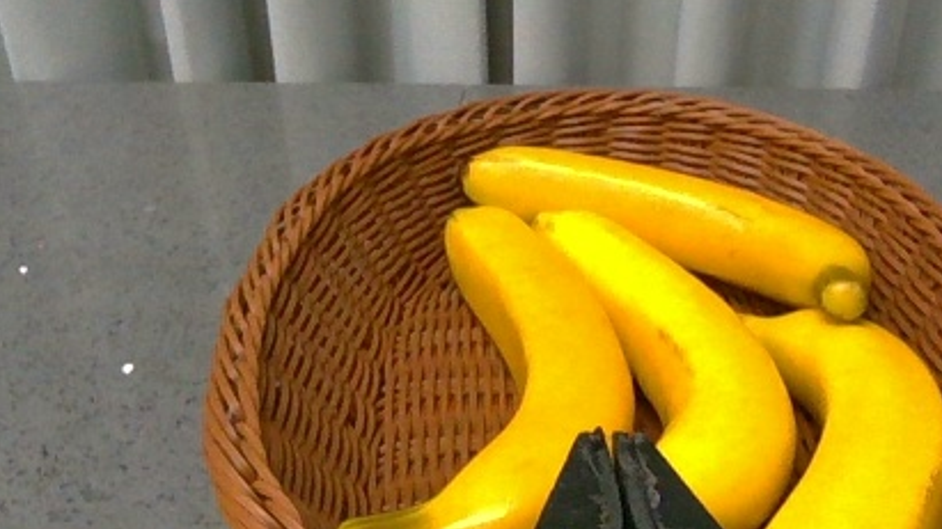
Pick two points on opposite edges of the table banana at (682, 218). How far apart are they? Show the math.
Actual size ≈ 17.7 cm
Endpoints: (483, 153), (870, 281)
Apparent size = √((870 − 483)² + (281 − 153)²) = 408 px
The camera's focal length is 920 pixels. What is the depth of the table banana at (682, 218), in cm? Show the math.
Distance from the camera = focal length × actual size ÷ apparent size = 920 × 17.7 ÷ 408 = 39.9 cm
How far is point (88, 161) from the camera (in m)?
0.546
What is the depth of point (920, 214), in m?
0.353
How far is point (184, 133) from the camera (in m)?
0.584
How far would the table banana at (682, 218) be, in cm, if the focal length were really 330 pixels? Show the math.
Distance from the camera = focal length × actual size ÷ apparent size = 330 × 17.7 ÷ 408 = 14.3 cm
